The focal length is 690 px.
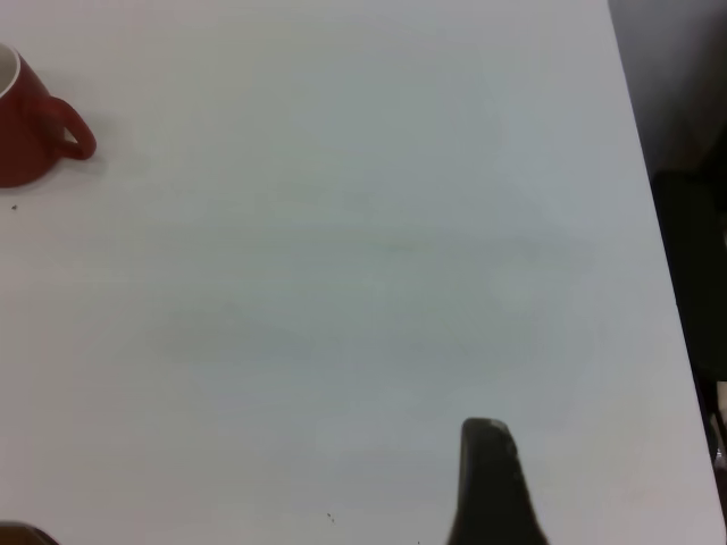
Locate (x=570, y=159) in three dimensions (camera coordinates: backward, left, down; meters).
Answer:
(-0.591, -0.181, -0.101)

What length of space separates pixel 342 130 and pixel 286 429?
27.2cm

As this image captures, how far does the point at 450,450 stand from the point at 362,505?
69 millimetres

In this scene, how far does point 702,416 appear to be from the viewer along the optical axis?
0.49 m

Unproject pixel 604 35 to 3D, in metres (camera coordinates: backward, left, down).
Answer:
(-0.664, -0.236, -0.231)

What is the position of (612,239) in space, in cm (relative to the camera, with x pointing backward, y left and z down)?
(-55.2, -20.3, -3.1)

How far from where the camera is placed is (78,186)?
579 mm

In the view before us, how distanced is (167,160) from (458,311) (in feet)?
0.91

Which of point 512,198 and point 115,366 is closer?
point 115,366

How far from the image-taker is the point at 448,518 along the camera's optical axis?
44.7 centimetres

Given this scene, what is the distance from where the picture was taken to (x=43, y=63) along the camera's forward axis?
64.9 cm

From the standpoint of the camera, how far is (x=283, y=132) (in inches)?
23.93

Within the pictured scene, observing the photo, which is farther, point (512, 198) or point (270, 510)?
point (512, 198)

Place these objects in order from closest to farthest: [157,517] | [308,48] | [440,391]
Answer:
[157,517] → [440,391] → [308,48]

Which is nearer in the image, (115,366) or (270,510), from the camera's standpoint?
(270,510)

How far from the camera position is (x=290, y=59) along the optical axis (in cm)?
65.1

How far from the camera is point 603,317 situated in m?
0.52

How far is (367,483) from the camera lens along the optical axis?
0.46 metres

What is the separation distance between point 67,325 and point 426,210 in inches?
11.44

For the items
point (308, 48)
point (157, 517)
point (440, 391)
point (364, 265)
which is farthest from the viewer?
point (308, 48)

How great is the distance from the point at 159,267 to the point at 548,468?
1.054 ft

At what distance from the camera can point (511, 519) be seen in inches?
3.61

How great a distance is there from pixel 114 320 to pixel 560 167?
0.38m
